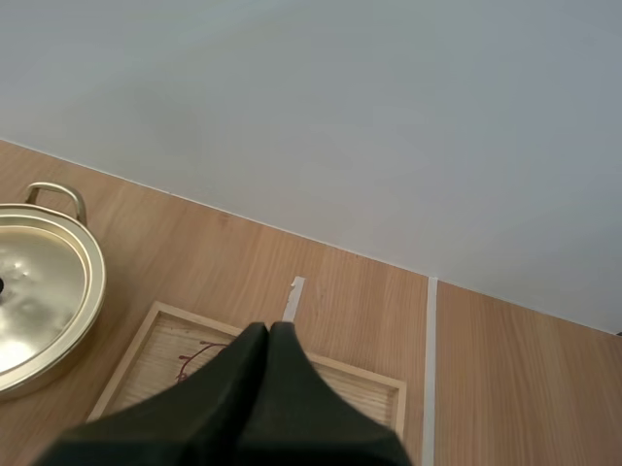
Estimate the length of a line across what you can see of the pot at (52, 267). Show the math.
Physical size ≈ 17.1 cm
Edges: (52, 183), (52, 379)
Apparent size = 379 - 183 = 196 px
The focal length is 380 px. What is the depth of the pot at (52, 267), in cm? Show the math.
Depth = focal length · physical size / apparent size = 380 · 17.1 / 196 = 33.2 cm
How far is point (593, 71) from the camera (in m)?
0.26
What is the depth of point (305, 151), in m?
0.37
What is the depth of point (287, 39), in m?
0.29
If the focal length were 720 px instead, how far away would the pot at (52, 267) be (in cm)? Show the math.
Depth = focal length · physical size / apparent size = 720 · 17.1 / 196 = 62.8 cm
